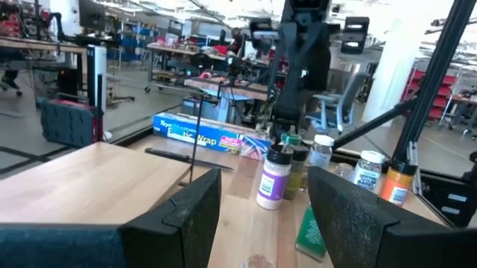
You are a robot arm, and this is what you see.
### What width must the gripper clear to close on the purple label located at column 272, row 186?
1.7 inches

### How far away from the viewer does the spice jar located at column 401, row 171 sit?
18.8 inches

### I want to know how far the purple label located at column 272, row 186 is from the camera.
16.5 inches

